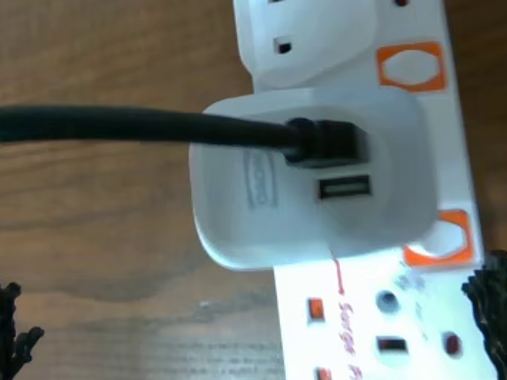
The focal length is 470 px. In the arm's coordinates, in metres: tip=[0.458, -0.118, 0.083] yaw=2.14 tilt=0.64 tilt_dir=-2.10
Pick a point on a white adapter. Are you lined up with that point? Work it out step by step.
White adapter: pixel (280, 213)
Spot straight below the gripper: (288, 269)
Offset right in the picture ≈ 0.006 m
Offset up in the picture ≈ 0.019 m
Picture right, in the arm's axes = (cos(yaw), sin(yaw)) = (cos(2.14), sin(2.14)) = (-0.539, 0.842)
Picture up, in the arm's axes = (-sin(yaw), cos(yaw)) = (-0.842, -0.539)
Move = offset right · picture right + offset up · picture up = 0.006 · (-0.539, 0.842) + 0.019 · (-0.842, -0.539) = (-0.019, -0.005) m
New position = tip + move = (0.458, -0.118) + (-0.019, -0.005) = (0.439, -0.123) m
Length of the move = √((-0.019)² + (-0.005)²) = 0.01965 m
Lined up (within 0.02 m)? 0.01965 < 0.02, so yes
